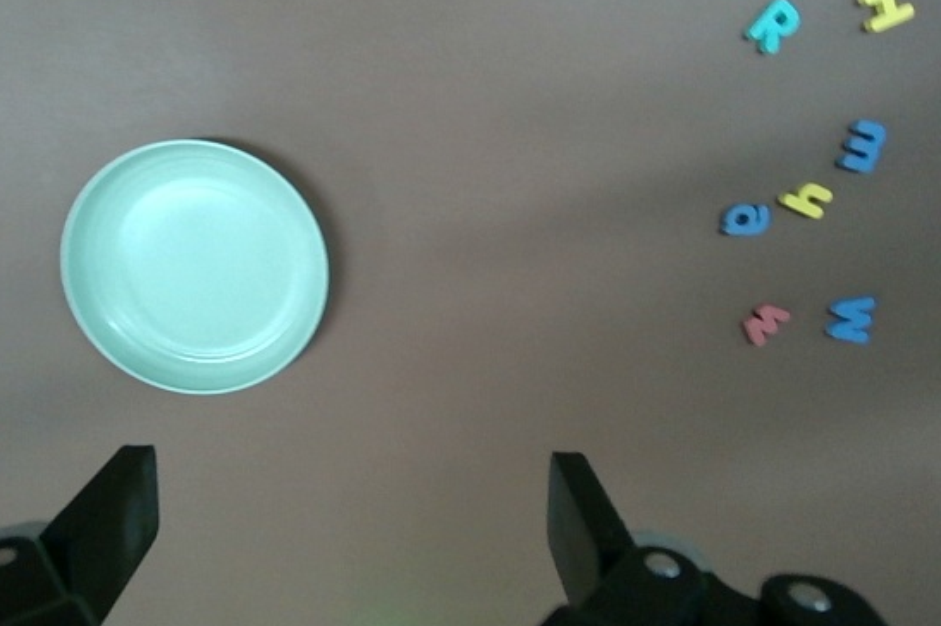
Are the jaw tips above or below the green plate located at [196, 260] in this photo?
In the photo, the jaw tips are below the green plate located at [196, 260].

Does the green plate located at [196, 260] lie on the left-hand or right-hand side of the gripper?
Should be left.

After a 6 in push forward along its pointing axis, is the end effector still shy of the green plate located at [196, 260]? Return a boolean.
true

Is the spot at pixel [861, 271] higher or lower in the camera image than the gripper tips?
In the camera image, the spot at pixel [861, 271] appears higher than the gripper tips.

